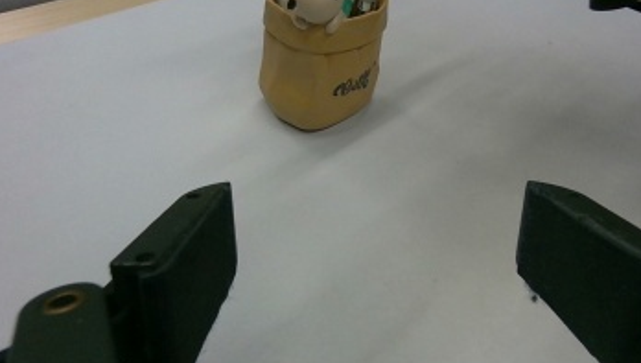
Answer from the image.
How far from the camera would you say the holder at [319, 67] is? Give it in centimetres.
23.7
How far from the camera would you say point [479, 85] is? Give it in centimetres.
32.2
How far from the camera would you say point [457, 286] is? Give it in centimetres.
20.4
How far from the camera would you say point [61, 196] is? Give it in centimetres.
23.2
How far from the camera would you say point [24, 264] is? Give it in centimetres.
20.4
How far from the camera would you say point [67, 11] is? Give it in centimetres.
40.4
